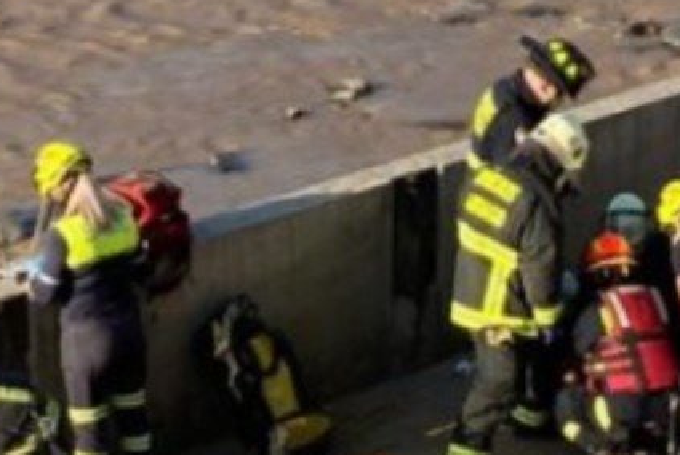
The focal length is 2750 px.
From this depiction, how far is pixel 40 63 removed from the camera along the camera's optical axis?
1751cm

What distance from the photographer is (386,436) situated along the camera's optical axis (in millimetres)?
12364

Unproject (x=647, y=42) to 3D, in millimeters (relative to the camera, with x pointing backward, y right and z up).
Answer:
(-17813, 1995, 1200)

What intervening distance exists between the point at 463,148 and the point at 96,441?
307 cm

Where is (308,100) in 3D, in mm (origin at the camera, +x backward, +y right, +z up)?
(-16773, -195, 776)

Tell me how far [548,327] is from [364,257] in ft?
5.37

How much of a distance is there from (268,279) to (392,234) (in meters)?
0.84

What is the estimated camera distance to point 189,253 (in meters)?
11.8

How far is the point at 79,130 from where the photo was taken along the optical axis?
16140mm

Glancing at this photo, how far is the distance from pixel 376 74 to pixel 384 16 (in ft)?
4.32

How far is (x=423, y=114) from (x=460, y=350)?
340cm

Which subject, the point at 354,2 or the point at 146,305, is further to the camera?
the point at 354,2

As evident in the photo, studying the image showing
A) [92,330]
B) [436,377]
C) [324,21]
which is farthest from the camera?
[324,21]

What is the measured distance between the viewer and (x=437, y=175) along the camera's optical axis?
13002 mm

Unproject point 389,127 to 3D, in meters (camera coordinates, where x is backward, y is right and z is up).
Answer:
(-16.23, 0.29, 0.59)

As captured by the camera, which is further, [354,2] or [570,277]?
[354,2]

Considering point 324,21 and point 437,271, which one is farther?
point 324,21

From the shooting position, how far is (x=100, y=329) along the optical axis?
36.4 feet

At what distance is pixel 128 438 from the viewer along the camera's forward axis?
11.3 meters

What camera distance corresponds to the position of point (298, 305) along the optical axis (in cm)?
1250

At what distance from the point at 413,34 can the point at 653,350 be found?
672 cm

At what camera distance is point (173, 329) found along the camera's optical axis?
1197 centimetres

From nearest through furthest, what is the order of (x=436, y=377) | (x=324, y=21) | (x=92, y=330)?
(x=92, y=330) < (x=436, y=377) < (x=324, y=21)
